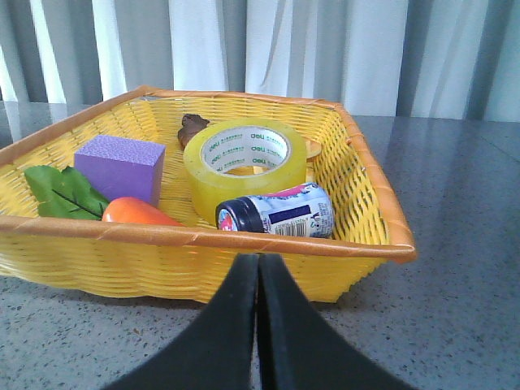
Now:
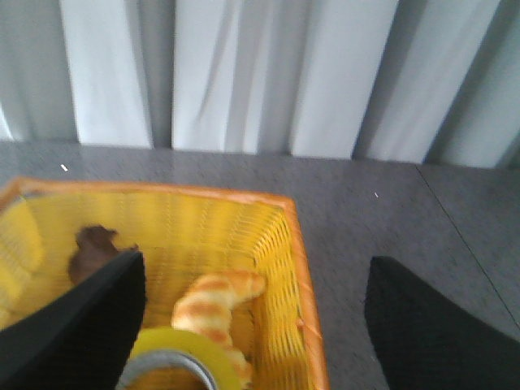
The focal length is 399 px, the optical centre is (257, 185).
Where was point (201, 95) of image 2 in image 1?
[269, 61]
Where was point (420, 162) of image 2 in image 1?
[461, 119]
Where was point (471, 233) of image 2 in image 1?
[510, 148]
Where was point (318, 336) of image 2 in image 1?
[361, 136]
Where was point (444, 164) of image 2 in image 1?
[485, 120]
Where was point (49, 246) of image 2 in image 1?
[160, 132]
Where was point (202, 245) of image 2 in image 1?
hidden
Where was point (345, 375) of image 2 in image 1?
hidden
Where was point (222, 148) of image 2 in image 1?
hidden
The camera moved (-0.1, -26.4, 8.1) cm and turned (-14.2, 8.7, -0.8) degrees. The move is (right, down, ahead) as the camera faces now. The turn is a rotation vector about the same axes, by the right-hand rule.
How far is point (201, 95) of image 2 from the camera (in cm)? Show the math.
In image 1: (269, 61)
Lens distortion: small
Corrected for the turn = (269, 61) rotated by (14.2, -8.7, 0.8) degrees = (208, -61)
Parallax in y = -61 − 95 = -156 px
Pixels from centre = -61 − 185 = -246 px
Depth = (focal length × move down − pixels from centre × move ahead) / parallax = (399 × (-26.4) − (-246) × 8.1) / (-156) = (-10533.6 − (-1992.6)) / (-156) = -8541 / (-156) = 54.8 cm
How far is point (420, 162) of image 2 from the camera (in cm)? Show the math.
In image 1: (461, 119)
Lens distortion: small
Corrected for the turn = (461, 119) rotated by (14.2, -8.7, 0.8) degrees = (402, 21)
Parallax in y = 21 − 162 = -141 px
Pixels from centre = 21 − 185 = -164 px
Depth = (focal length × move down − pixels from centre × move ahead) / parallax = (399 × (-26.4) − (-164) × 8.1) / (-141) = (-10533.6 − (-1328.4)) / (-141) = -9205.2 / (-141) = 65.3 cm
